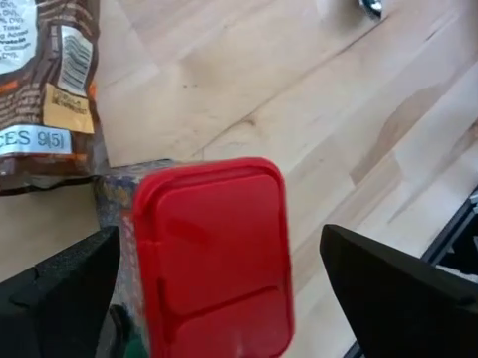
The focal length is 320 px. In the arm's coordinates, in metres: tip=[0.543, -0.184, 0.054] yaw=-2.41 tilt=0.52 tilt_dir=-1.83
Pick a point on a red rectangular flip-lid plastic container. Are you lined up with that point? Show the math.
Red rectangular flip-lid plastic container: at (210, 210)
Going straight down, the gripper lands at: (221, 238)
Error right in the image ≈ -0.016 m
Error up in the image ≈ 0.013 m
Image right, in the arm's axes = (cos(yaw), sin(yaw)) = (cos(-2.41), sin(-2.41)) = (-0.744, -0.668)
Image up, in the arm's axes = (-sin(yaw), cos(yaw)) = (0.668, -0.744)
Move = error right × image right + error up × image up = -0.016 × (-0.744, -0.668) + 0.013 × (0.668, -0.744) = (0.021, 0.001) m
New position = tip + move = (0.543, -0.184) + (0.021, 0.001) = (0.564, -0.183) m
Length of the move = √(0.021² + 0.001²) = 0.021 m
Lined up (within 0.02 m)? 0.021 ≥ 0.02, so no
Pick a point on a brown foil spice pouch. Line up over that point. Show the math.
Brown foil spice pouch: at (8, 54)
Going straight down, the gripper lands at: (221, 238)
Error right in the image ≈ -0.064 m
Error up in the image ≈ 0.066 m
Image right, in the arm's axes = (cos(yaw), sin(yaw)) = (cos(-2.41), sin(-2.41)) = (-0.744, -0.668)
Image up, in the arm's axes = (-sin(yaw), cos(yaw)) = (0.668, -0.744)
Move = error right × image right + error up × image up = -0.064 × (-0.744, -0.668) + 0.066 × (0.668, -0.744) = (0.092, -0.006) m
New position = tip + move = (0.543, -0.184) + (0.092, -0.006) = (0.635, -0.190) m
Length of the move = √(0.092² + (-0.006)²) = 0.092 m
Lined up already (within 0.02 m)? 0.092 ≥ 0.02, so no
